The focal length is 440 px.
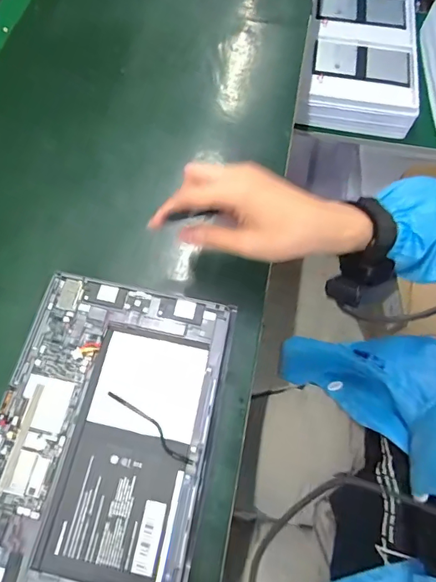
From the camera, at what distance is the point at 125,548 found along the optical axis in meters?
0.336

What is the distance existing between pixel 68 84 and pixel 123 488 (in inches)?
17.81

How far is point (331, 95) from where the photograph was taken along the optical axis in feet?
2.437

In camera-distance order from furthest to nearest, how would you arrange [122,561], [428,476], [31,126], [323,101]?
[323,101] → [31,126] → [428,476] → [122,561]

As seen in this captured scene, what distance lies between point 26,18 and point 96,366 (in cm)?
49.0

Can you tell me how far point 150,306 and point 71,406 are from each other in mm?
102

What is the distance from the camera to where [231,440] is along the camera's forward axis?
38.7cm

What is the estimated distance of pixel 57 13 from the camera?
21.60 inches

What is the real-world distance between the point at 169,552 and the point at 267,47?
1.855 ft

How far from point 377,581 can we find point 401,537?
0.045 meters

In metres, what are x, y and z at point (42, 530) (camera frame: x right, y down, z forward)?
(-0.126, 0.169, 0.337)

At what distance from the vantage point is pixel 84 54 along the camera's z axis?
0.524 metres

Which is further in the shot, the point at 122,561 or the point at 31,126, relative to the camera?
the point at 31,126

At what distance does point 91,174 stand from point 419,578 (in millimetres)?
462

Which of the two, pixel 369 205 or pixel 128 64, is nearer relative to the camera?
pixel 369 205

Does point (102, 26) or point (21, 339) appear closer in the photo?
point (21, 339)

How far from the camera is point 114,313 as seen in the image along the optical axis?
15.48 inches

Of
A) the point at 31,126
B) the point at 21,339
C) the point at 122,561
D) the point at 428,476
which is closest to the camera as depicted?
the point at 122,561

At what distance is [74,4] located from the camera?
55.7 cm

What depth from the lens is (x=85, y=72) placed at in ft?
1.705

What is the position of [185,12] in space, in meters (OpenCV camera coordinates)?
(-0.047, -0.403, 0.579)

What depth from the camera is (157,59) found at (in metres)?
0.538

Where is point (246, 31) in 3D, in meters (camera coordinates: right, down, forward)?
(0.040, -0.357, 0.557)
